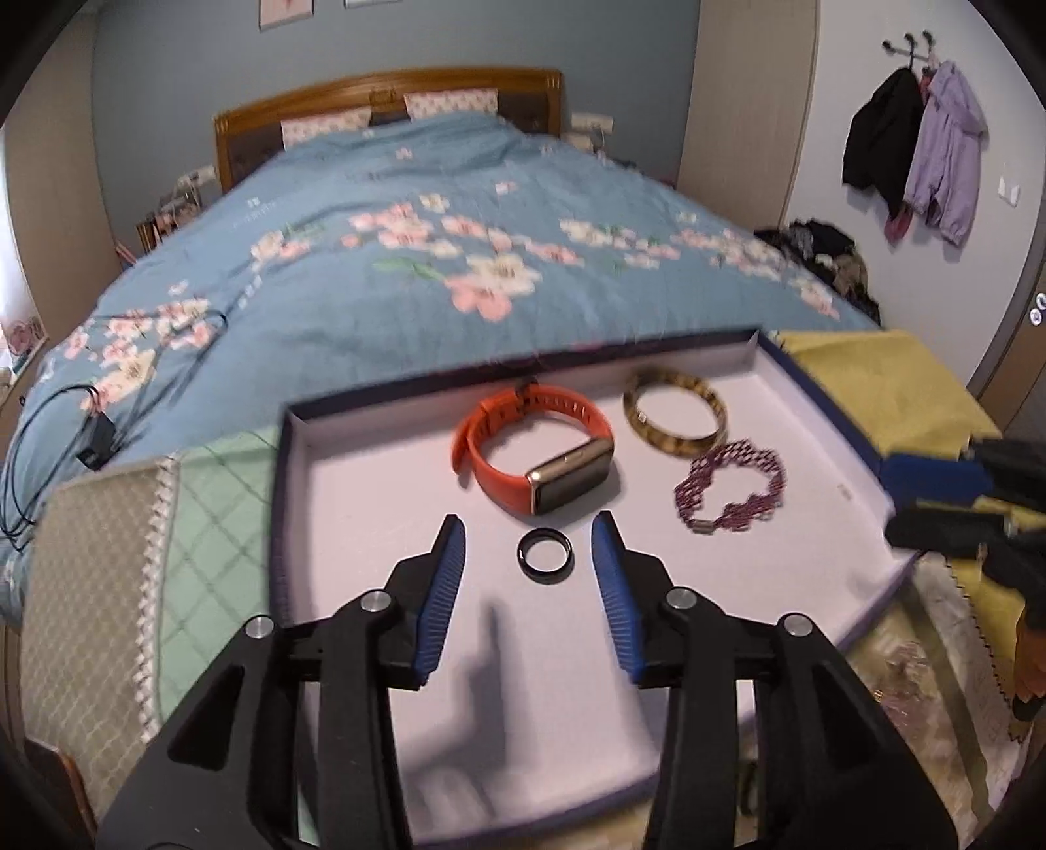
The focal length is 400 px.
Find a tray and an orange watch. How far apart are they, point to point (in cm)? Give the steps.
Tray: pixel (528, 730), depth ≈ 10.9 cm
Orange watch: pixel (561, 479), depth ≈ 16.0 cm
Offset across the image ≈ 8.4 cm
Depth offset = 16.0 − 10.9 = 5.1 cm
Distance = √(offset across the image² + depth offset²) = √(8.4² + 5.1²) = 9.8 cm
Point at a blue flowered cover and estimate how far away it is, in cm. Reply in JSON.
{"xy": [444, 240], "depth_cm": 52.8}
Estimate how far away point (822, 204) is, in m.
1.26
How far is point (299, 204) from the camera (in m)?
0.66
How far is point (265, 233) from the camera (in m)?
0.60
